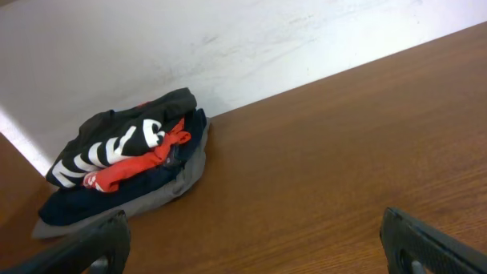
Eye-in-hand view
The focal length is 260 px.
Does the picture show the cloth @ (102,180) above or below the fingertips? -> above
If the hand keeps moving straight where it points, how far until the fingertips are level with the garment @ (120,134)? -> about 0.291 m
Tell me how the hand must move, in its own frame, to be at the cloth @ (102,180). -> 0.233 m to the left; 0.166 m down; 0.243 m forward
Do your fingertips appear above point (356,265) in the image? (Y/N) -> Y
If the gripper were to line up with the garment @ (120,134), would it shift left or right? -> left
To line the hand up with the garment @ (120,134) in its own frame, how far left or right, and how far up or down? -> 0.216 m to the left; 0.114 m down
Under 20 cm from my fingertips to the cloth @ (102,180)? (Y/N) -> N
